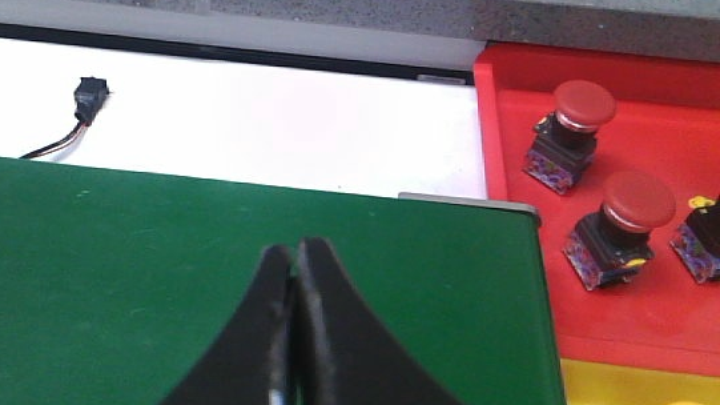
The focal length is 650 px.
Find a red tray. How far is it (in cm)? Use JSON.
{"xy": [659, 320], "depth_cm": 38.5}
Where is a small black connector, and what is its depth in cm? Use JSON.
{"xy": [91, 93], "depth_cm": 49.0}
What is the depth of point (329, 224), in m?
0.349
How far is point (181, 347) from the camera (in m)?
0.303
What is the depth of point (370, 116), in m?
0.500
